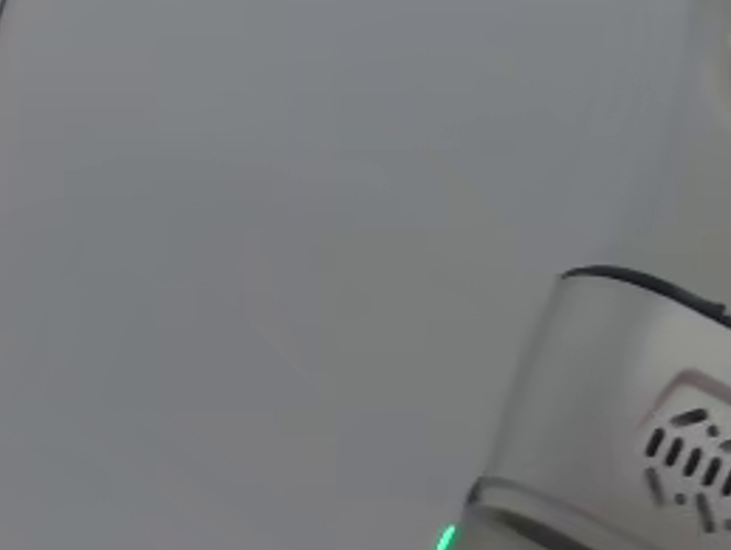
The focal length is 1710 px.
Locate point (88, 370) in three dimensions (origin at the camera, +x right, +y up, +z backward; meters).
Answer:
(-0.157, -0.054, -0.970)

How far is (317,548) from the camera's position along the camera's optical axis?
3.101ft

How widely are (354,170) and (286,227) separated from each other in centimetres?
4.9

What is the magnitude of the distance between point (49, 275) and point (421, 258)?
21.3 cm

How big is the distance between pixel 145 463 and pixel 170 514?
0.032 meters

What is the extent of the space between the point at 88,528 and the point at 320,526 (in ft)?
0.433

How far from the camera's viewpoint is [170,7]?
38.74 inches

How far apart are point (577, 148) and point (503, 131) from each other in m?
0.041

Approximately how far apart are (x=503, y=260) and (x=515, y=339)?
4.4cm

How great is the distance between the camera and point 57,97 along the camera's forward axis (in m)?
0.987

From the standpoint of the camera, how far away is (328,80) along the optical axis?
0.970m

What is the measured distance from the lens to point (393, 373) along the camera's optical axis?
0.950 m

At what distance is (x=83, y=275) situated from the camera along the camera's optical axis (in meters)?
0.976

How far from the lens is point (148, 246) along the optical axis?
974 millimetres

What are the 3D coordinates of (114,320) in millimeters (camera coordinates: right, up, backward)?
(-143, -26, -972)

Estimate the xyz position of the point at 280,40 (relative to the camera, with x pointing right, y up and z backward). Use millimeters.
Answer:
(-48, 132, -975)

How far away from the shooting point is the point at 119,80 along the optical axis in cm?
98.4

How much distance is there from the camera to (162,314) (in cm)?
96.9
